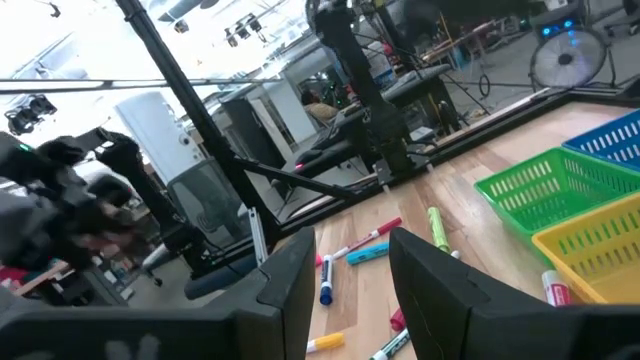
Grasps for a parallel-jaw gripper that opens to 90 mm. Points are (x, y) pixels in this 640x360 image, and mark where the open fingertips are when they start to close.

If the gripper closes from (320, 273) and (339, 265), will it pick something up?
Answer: Yes

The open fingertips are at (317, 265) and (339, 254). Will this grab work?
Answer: No

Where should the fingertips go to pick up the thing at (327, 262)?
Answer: [[320, 280], [339, 273]]

